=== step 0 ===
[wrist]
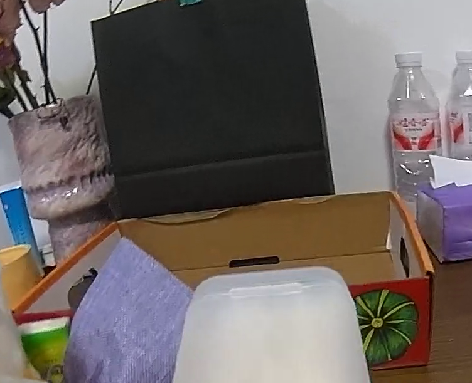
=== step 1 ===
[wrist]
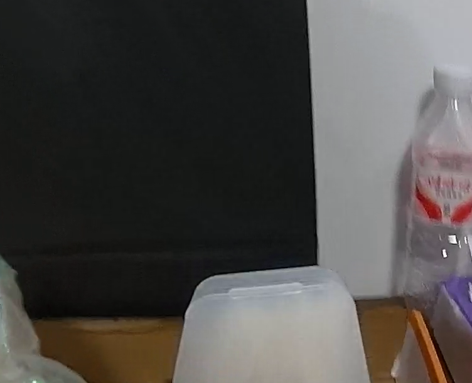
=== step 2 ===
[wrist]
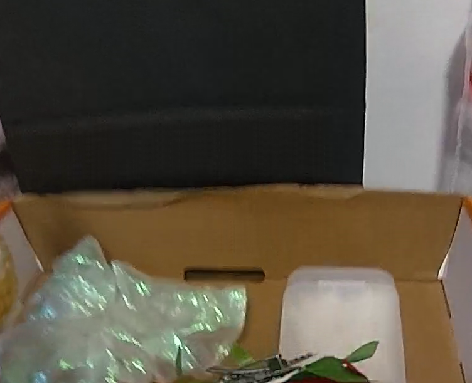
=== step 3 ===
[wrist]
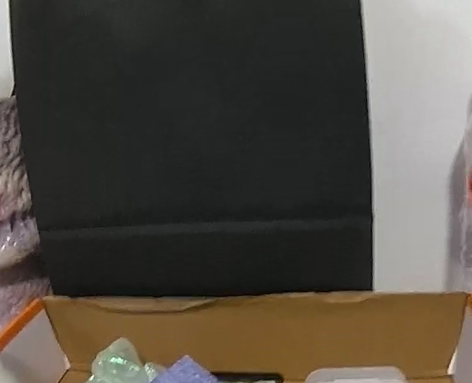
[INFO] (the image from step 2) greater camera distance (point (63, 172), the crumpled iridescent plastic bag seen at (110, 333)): Point (63, 172)
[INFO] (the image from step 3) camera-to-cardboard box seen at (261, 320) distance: 31.3 cm
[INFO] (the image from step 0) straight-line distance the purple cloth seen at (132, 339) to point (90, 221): 35.3 cm
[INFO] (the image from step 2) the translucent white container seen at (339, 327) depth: 22.2 cm
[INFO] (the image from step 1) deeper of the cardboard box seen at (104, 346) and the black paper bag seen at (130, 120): The cardboard box
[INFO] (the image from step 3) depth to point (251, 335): 31.7 cm
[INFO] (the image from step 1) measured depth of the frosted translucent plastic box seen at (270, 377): 11.6 cm
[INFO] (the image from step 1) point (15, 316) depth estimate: 20.6 cm
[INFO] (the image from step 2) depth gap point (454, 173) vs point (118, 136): 6.2 cm
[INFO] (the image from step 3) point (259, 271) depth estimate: 31.1 cm
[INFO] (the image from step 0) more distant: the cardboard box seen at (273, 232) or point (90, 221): Point (90, 221)
